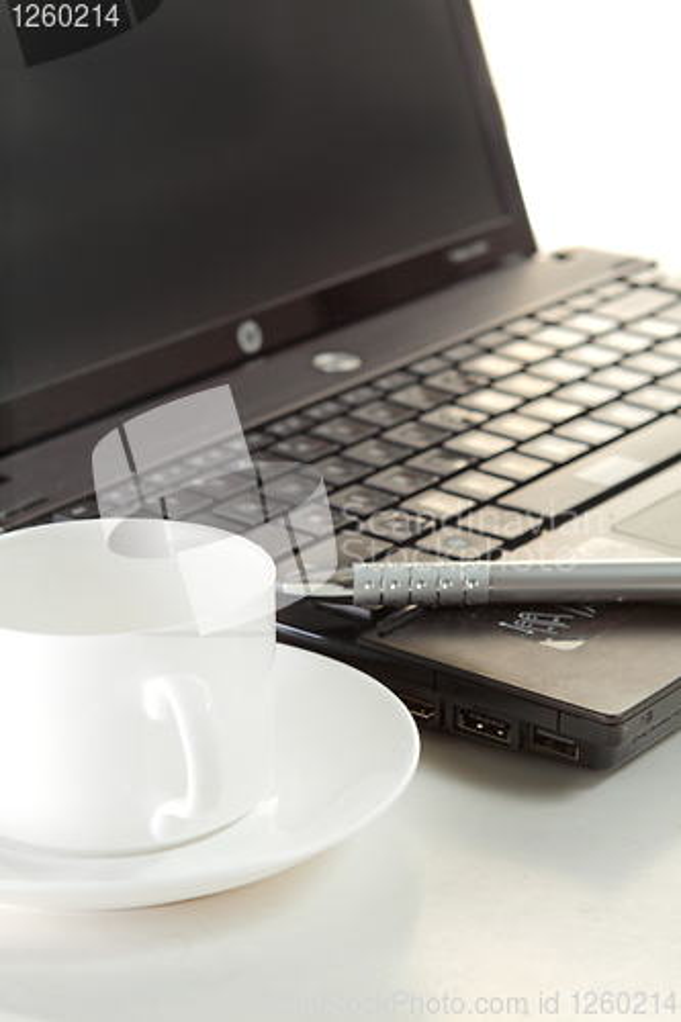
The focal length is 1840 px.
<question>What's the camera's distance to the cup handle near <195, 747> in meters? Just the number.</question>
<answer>0.426</answer>
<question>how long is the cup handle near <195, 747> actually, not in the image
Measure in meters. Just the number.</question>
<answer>0.036</answer>
